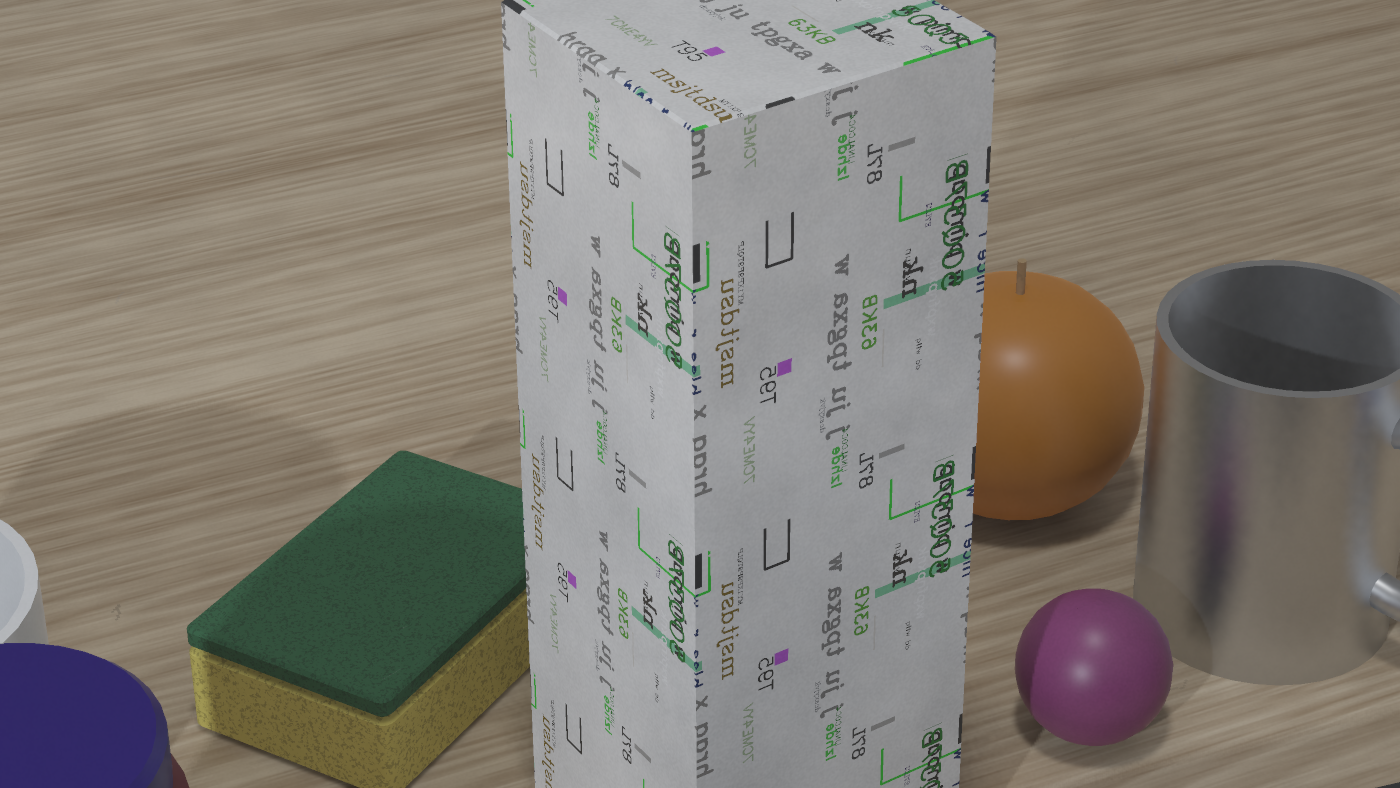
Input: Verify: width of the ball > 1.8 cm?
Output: yes
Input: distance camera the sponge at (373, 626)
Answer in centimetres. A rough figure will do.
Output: 78 cm
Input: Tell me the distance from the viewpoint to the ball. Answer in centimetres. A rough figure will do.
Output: 77 cm
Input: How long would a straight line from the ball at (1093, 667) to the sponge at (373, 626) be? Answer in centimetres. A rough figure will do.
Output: 18 cm
